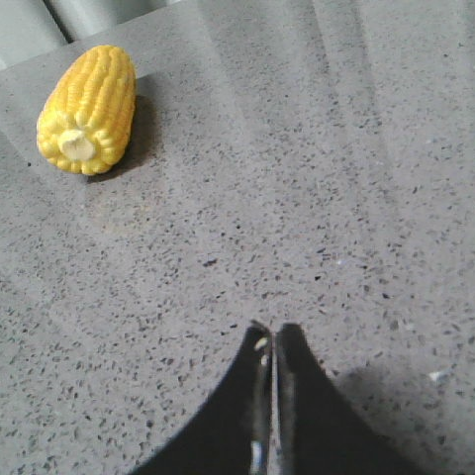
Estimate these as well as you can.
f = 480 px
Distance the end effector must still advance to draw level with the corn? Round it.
About 18 cm along the axis.

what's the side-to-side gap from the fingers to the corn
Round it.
For the corn: 10 cm to the left.

